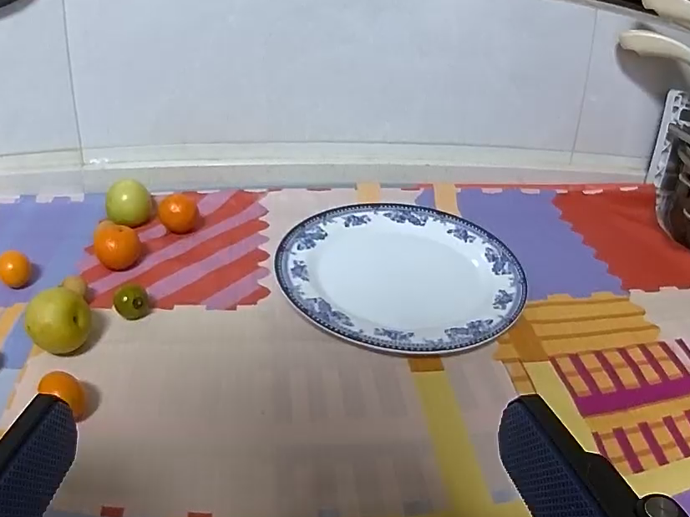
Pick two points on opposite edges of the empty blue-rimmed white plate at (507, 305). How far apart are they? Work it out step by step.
Physical span ~ 21.4 cm
Edge pixels: (274, 266), (527, 292)
Apparent span = sqrt((527 - 274)**2 + (292 - 266)**2) = 254 px
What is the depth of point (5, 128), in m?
0.520
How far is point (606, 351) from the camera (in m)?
0.349
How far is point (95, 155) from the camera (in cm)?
54.6
